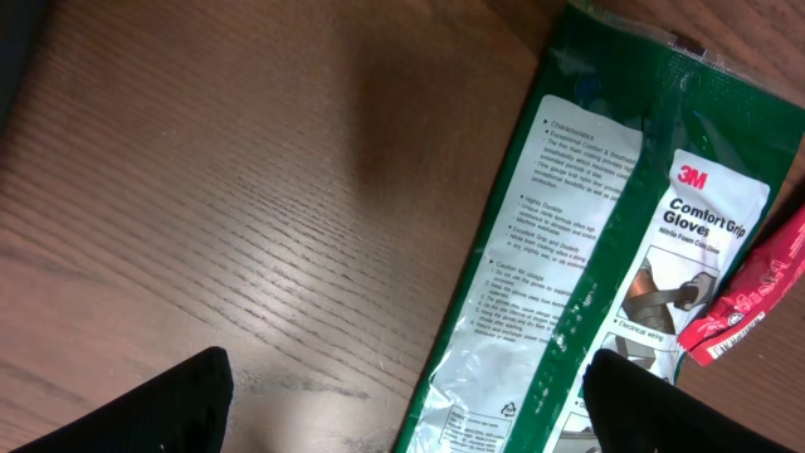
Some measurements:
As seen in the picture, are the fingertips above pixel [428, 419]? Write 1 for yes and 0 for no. 1
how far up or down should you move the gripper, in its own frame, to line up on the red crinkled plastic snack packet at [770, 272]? 1.4 in down
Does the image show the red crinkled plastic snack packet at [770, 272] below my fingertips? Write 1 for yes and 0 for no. 0
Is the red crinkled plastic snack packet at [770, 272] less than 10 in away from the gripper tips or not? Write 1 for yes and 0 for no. 1
